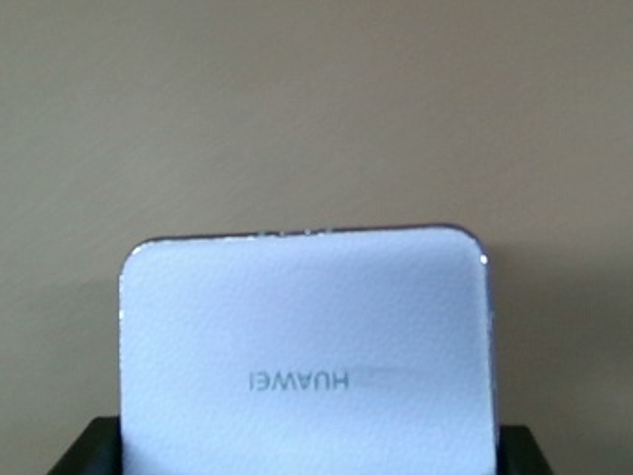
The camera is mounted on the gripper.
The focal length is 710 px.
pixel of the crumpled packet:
No crumpled packet visible
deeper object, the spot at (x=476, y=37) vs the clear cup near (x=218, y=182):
Not in view
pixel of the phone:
(x=307, y=391)
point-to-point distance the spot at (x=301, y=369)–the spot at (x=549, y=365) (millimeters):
87
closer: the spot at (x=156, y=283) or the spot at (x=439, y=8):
spot at (x=156, y=283)
